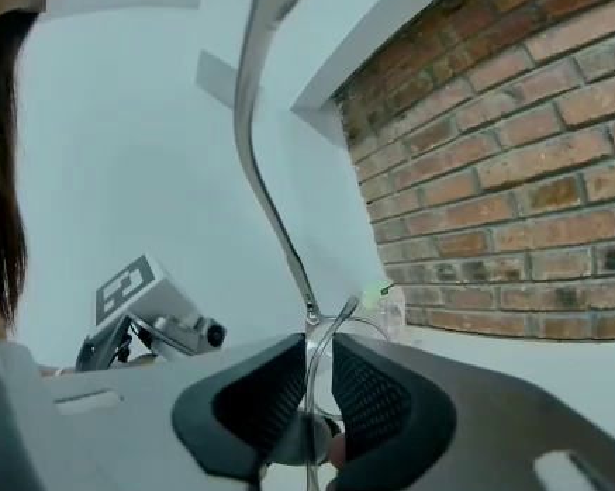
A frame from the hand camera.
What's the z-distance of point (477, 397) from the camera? about 46 millimetres
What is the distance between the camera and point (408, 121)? about 401 millimetres
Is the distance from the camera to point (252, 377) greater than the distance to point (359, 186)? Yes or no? no
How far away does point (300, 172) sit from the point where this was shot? about 539 millimetres
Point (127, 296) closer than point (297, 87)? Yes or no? yes
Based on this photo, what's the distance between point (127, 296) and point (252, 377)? about 110 millimetres
